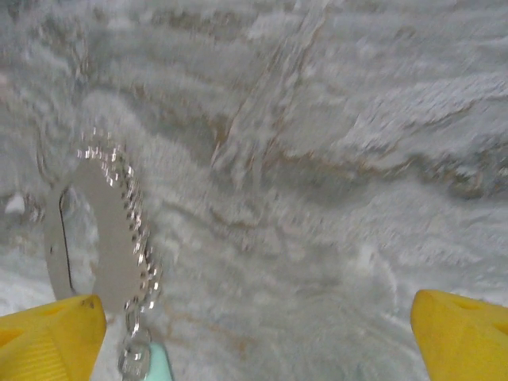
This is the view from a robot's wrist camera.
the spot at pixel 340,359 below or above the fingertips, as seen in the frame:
Below.
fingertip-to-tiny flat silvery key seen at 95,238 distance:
20.3 cm.
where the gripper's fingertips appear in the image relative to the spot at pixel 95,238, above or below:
Below.
